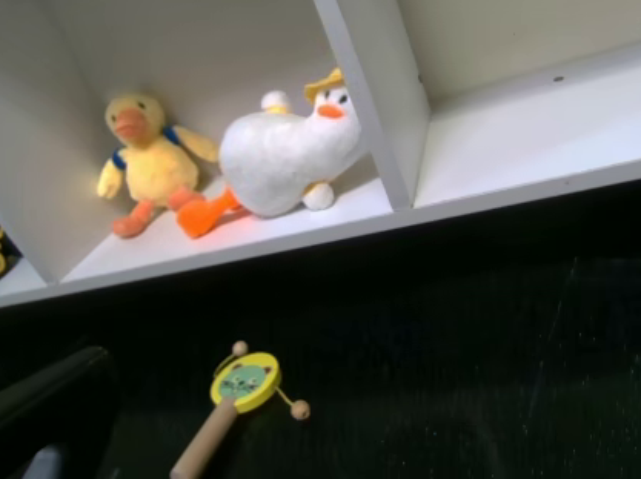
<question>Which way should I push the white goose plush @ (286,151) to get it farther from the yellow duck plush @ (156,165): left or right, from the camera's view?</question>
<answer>right</answer>
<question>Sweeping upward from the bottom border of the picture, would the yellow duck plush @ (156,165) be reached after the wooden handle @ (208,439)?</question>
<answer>yes</answer>
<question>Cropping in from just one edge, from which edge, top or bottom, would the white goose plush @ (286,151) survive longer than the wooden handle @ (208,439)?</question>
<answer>bottom</answer>
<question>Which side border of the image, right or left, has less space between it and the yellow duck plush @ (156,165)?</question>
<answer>left</answer>
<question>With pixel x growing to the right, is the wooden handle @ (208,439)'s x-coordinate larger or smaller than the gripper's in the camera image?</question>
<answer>smaller</answer>
